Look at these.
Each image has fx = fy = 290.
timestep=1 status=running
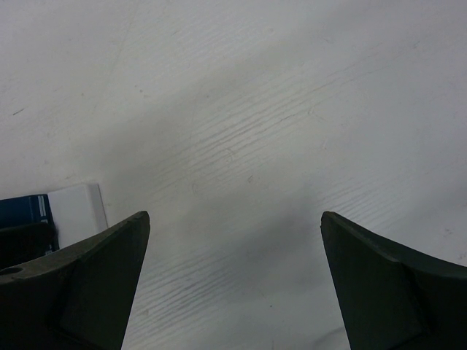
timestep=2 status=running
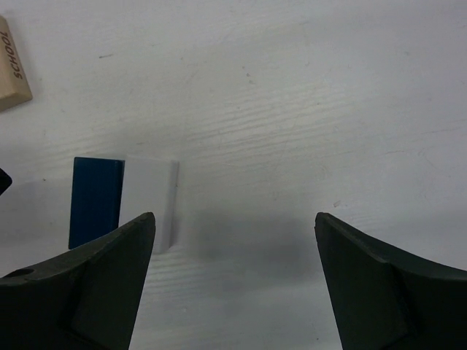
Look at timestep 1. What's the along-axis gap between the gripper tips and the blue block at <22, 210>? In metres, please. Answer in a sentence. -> Depth-wise, along the approach, the blue block at <22, 210> lies in front of the fingers by 0.021 m.
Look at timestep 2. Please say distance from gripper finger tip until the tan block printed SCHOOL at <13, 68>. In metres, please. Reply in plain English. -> Straight-line range from the fingertips to the tan block printed SCHOOL at <13, 68>: 0.168 m.
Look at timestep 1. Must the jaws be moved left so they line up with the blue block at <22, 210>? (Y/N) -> Y
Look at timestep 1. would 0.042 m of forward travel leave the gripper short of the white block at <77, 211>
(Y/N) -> N
